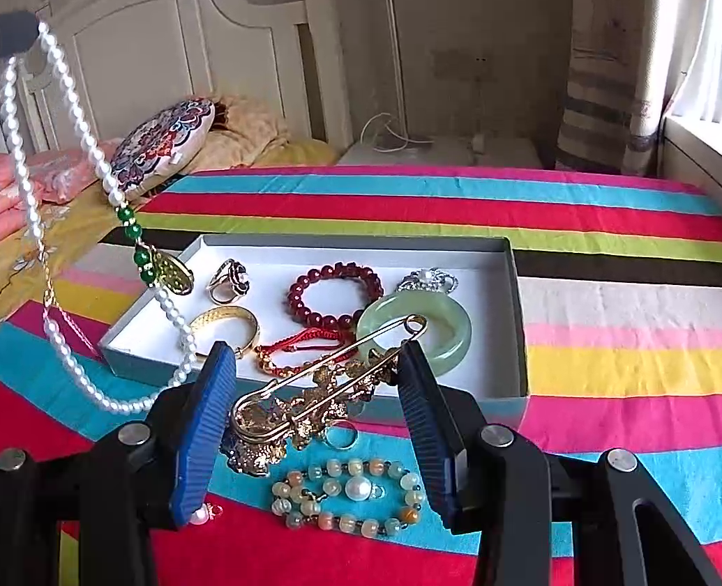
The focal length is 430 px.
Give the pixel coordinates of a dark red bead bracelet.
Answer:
(335, 290)

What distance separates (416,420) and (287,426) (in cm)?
3.5

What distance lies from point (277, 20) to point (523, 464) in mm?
1297

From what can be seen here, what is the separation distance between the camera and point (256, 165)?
1103 millimetres

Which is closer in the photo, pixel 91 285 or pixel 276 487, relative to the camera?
pixel 276 487

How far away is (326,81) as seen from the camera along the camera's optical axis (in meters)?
1.127

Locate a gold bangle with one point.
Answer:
(231, 321)

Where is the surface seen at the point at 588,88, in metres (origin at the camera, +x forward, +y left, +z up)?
(0.740, -0.490, 0.408)

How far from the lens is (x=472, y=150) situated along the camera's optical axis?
103.2cm

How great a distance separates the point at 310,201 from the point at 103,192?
38.86 inches

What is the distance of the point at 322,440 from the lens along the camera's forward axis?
247 mm

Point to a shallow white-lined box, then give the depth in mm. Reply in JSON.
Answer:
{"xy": [513, 290], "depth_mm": 309}

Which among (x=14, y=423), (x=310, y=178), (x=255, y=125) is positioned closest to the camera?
(x=14, y=423)

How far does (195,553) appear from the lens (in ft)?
0.611

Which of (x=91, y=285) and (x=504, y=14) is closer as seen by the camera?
(x=91, y=285)

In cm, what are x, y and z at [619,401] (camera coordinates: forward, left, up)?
(23.9, -16.9, -7.4)

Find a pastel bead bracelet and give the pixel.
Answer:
(349, 495)

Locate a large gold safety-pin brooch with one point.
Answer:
[314,394]

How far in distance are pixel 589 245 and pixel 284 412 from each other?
37.4 centimetres

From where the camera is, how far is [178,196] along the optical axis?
595 mm

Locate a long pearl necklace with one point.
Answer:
(63, 178)

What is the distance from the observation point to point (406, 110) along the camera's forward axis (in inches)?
45.40

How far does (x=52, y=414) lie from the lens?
0.262 meters
